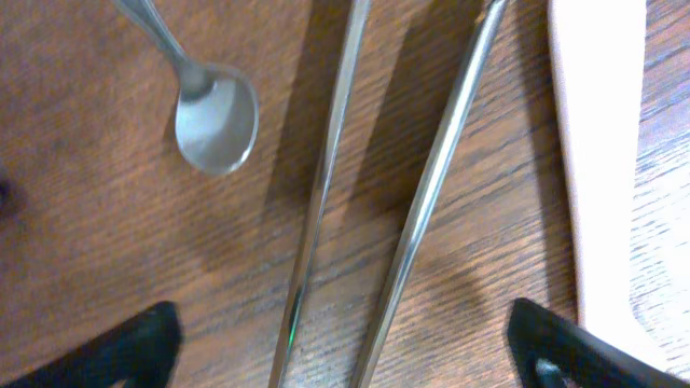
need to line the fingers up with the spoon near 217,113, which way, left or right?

Left

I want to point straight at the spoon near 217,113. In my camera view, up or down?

Up

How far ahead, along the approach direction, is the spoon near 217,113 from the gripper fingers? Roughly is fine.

Roughly 4 centimetres

